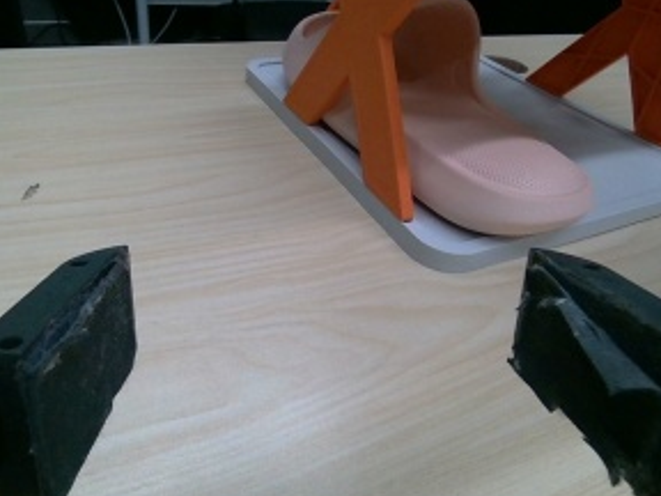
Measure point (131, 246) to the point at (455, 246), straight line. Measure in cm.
about 15.5 centimetres
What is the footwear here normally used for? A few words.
Wearing on the feet
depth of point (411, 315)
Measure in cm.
about 22.2 centimetres
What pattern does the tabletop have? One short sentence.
It has a light wood-grain pattern.
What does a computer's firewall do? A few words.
Filters network traffic
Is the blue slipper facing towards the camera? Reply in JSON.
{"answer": "The slipper is pink, not blue, and its heel end is nearer the camera."}
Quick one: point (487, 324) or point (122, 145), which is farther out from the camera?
point (122, 145)
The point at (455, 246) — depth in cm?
about 24.8 centimetres
